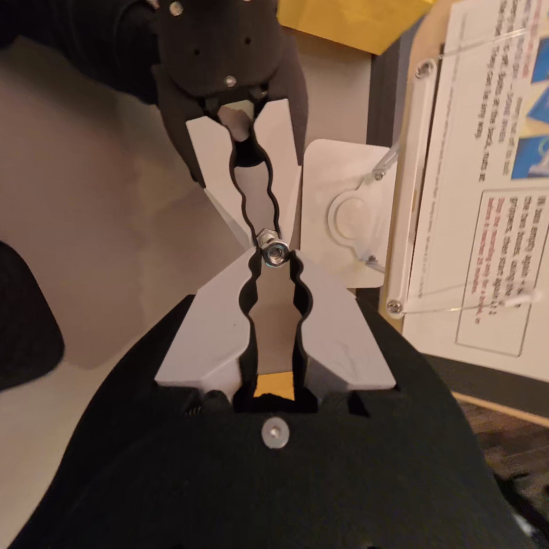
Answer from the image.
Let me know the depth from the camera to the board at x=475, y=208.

Around 18.2 cm.

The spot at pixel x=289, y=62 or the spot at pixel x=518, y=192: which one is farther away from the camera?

That would be the spot at pixel x=518, y=192.

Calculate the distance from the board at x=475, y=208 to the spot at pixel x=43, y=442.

57.0 cm

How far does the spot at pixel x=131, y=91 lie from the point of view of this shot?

Roughly 22.7 cm from the viewpoint.

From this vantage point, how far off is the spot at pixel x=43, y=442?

The spot at pixel x=43, y=442 sits about 31.6 cm away.

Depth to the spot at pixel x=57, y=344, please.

Estimated at 29.8 cm.

